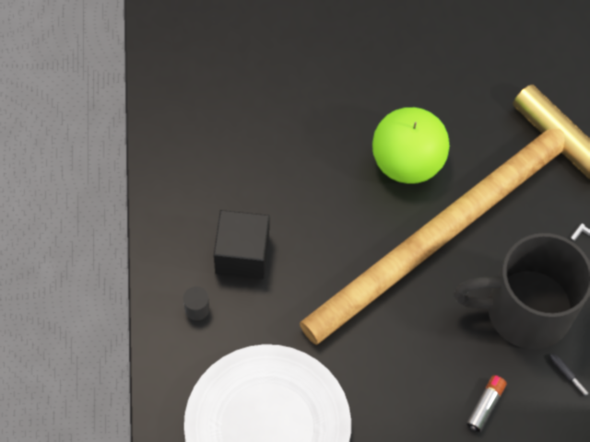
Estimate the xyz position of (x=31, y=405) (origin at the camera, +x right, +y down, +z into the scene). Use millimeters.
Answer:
(-374, 263, 1867)

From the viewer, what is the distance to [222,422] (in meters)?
1.130

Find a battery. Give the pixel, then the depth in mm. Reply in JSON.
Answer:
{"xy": [486, 403], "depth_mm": 1131}

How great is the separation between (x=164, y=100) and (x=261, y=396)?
12.33 inches

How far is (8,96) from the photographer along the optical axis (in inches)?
81.94

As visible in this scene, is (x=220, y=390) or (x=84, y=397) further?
(x=84, y=397)

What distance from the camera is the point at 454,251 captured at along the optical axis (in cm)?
120.7

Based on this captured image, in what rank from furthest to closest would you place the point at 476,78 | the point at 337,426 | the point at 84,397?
the point at 84,397 → the point at 476,78 → the point at 337,426

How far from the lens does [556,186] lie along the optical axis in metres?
1.239

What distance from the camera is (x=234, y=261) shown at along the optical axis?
3.805ft

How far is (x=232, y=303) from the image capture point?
1181mm

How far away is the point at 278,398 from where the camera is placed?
114.0 centimetres

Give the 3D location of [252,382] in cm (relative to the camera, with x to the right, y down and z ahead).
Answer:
(-3.7, 14.1, 114.4)

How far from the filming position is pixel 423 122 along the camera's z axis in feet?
3.910

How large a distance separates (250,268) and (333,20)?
29.2 centimetres

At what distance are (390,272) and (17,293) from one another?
916mm

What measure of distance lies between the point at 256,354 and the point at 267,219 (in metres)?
0.121

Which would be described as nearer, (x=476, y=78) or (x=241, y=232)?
(x=241, y=232)
